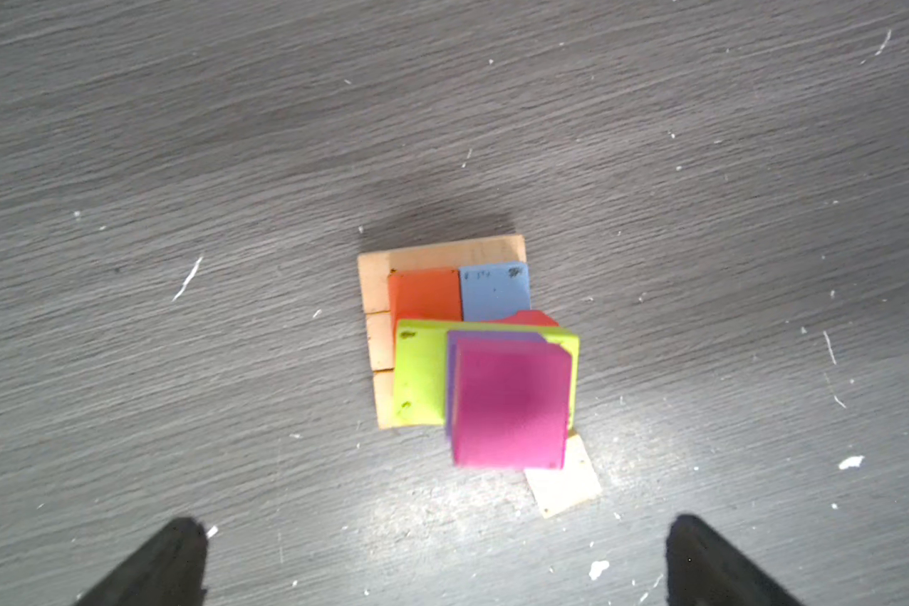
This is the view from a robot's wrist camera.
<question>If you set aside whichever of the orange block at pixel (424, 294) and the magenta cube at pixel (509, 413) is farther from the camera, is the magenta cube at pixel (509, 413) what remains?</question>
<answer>yes</answer>
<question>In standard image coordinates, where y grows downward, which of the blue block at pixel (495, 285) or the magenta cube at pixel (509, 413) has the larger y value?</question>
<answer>the magenta cube</answer>
